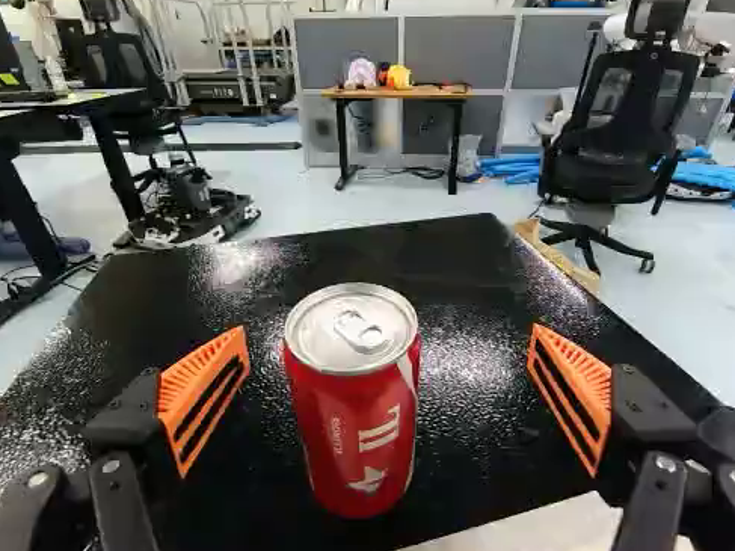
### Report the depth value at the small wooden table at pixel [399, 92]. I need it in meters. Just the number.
2.30

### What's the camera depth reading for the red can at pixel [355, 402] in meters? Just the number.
0.14

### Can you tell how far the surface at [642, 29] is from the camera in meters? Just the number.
1.19

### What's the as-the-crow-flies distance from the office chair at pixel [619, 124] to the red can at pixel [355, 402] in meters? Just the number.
1.83

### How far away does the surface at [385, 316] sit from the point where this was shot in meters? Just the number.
0.15

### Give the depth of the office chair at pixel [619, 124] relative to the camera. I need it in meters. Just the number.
1.45

